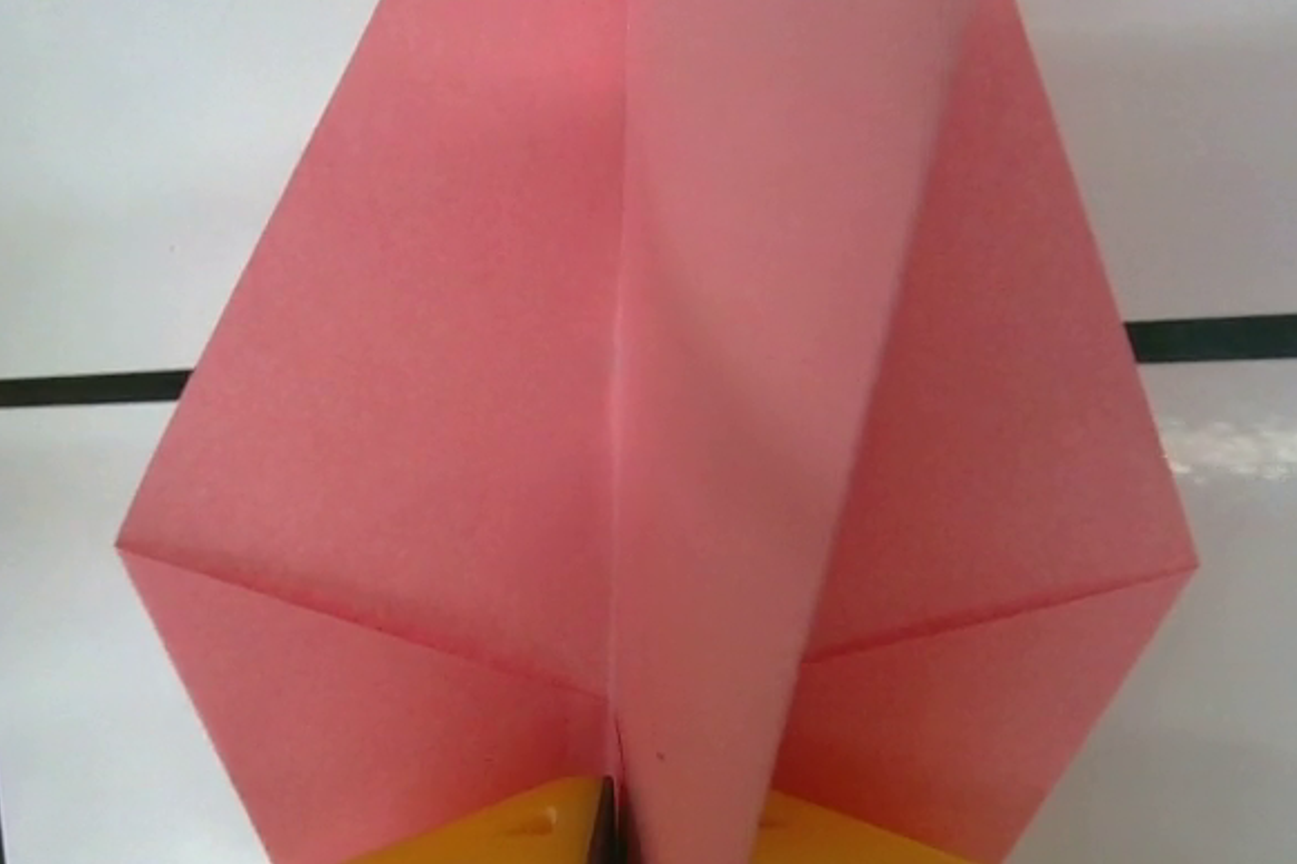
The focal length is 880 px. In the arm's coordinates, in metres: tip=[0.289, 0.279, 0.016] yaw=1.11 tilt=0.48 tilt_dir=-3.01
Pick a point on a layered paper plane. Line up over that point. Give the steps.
Layered paper plane: pixel (581, 233)
Going straight down, the gripper lands at: (656, 796)
Error right in the image ~ -0.006 m
Error up in the image ~ 0.062 m
Image right, in the arm's axes = (cos(yaw), sin(yaw)) = (cos(1.11), sin(1.11)) = (0.445, 0.896)
Image up, in the arm's axes = (-sin(yaw), cos(yaw)) = (-0.896, 0.445)
Move = error right * image right + error up * image up = -0.006 * (0.445, 0.896) + 0.062 * (-0.896, 0.445) = (-0.058, 0.022) m
New position = tip + move = (0.289, 0.279) + (-0.058, 0.022) = (0.231, 0.301) m
Length of the move = sqrt((-0.058)**2 + 0.022**2) = 0.062 m
Lined up to begin with (within 0.02 m)? 0.062 >= 0.02, so no
